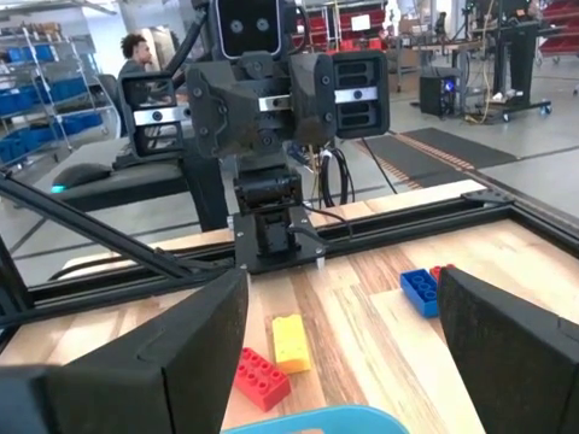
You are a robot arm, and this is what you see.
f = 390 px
Sideways move to line up with the red block at (262,383), please. In cm, please. Roughly is fine. Reply in plain English. 5 centimetres to the left to line up with the red block at (262,383).
Along the line the hand is pointing, how far ahead of the fingertips does the blue block at (417,282) lie? In cm, please. Roughly is fine. Reply in plain English. About 30 centimetres along the axis.
Along the approach direction, how far must the gripper still advance to reach the red block at (262,383)? In cm, please. Roughly is fine. Reply in plain English. Approx. 18 centimetres.
Figure out whether the blue block at (417,282) lies left or right of the hand. Reply in plain English. I'd say right.
